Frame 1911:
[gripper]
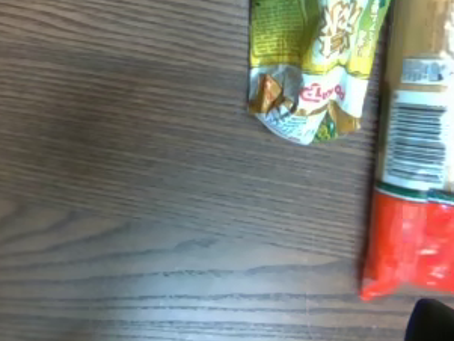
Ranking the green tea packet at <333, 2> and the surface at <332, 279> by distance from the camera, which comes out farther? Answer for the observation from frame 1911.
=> The surface at <332, 279>
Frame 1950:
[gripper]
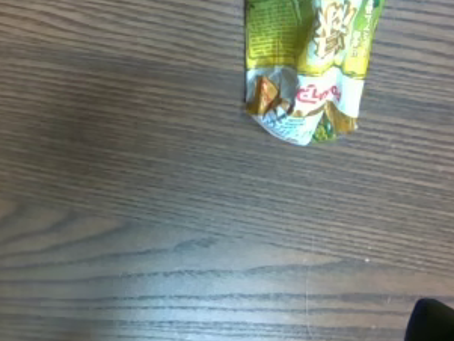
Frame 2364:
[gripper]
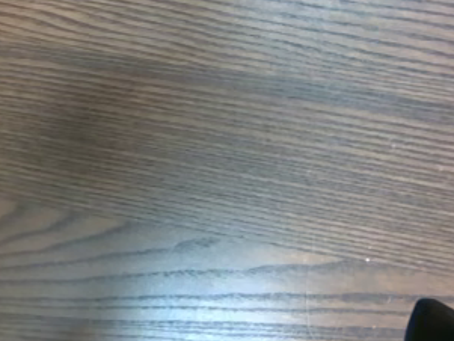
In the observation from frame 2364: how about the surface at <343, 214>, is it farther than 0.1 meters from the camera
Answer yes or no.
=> Yes
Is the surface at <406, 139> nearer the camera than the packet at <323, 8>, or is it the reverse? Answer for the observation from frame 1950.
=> The packet at <323, 8>
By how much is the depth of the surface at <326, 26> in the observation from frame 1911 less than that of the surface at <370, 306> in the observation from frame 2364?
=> 0.089 meters
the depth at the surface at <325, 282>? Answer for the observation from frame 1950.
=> ~0.290 meters
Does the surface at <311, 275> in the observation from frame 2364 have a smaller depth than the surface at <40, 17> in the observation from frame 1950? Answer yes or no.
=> No
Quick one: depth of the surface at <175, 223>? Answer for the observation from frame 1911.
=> ~0.279 meters
